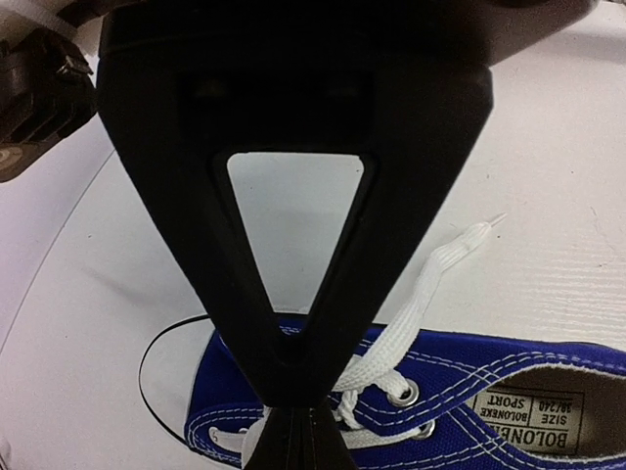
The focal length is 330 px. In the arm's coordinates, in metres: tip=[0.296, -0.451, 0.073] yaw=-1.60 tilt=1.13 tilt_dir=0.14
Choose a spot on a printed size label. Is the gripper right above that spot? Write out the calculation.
Printed size label: at (538, 420)
Spot straight below the gripper: (305, 397)
Error right in the picture ≈ 0.083 m
Error up in the picture ≈ -0.019 m
Picture right, in the arm's axes = (cos(yaw), sin(yaw)) = (cos(-1.60), sin(-1.60)) = (-0.029, -1.000)
Picture up, in the arm's axes = (-sin(yaw), cos(yaw)) = (1.000, -0.029)
Move = error right × picture right + error up × picture up = 0.083 × (-0.029, -1.000) + (-0.019) × (1.000, -0.029) = (-0.021, -0.082) m
Goal = tip + move = (0.296, -0.451) + (-0.021, -0.082) = (0.275, -0.533) m
Distance to move = √((-0.021)² + (-0.082)²) = 0.085 m
Lined up (within 0.02 m)? 0.085 ≥ 0.02, so no
